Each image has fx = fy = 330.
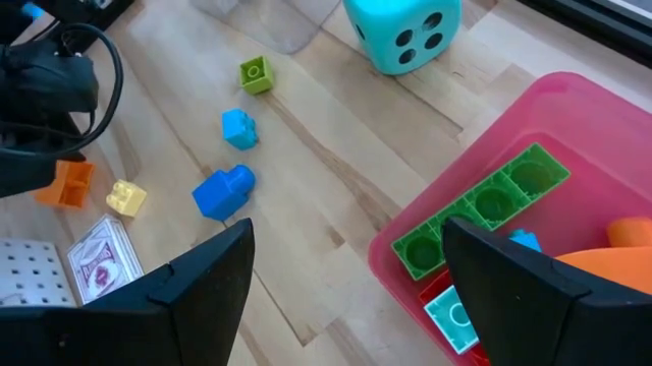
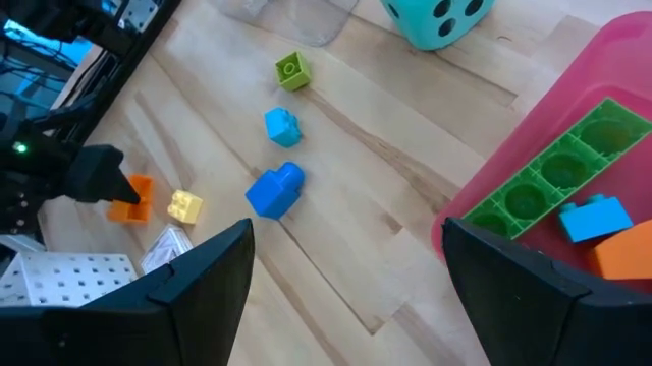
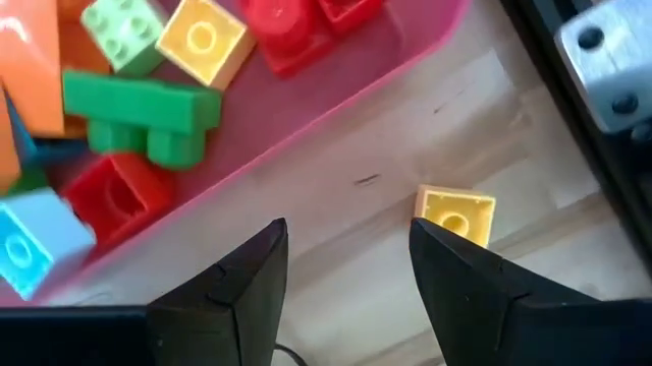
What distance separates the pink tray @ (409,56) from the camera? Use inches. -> Approx. 6.4 inches
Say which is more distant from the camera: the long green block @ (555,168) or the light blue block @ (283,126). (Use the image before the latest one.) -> The light blue block
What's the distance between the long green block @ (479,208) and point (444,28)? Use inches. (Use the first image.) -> Approx. 6.3 inches
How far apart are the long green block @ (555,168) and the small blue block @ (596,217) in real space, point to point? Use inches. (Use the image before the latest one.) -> Approx. 1.5 inches
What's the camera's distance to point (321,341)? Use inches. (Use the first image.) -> Approx. 11.0 inches
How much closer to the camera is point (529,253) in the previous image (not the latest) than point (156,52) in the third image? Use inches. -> 3.3 inches
